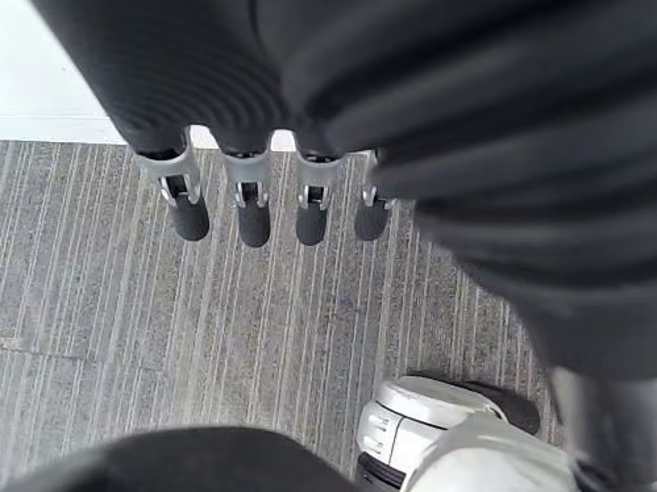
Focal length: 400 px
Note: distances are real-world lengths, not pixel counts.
the spot at pixel (213, 215) distance from the spot at pixel (398, 109) = 62.7cm
the spot at pixel (352, 209) distance from the spot at pixel (647, 462) = 54.6cm
the spot at pixel (440, 330) distance from the spot at pixel (116, 175) = 59.8cm
range to the spot at pixel (352, 209) = 62.3cm
